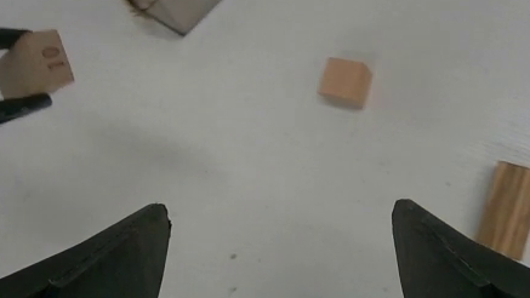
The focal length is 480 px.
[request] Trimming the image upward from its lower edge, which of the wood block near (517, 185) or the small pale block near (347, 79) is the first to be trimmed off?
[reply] the wood block
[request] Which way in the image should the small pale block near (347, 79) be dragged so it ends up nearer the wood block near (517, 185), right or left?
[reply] right
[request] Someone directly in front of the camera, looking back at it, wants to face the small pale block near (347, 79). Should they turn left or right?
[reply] left
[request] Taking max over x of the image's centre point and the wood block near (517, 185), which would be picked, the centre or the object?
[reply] the object
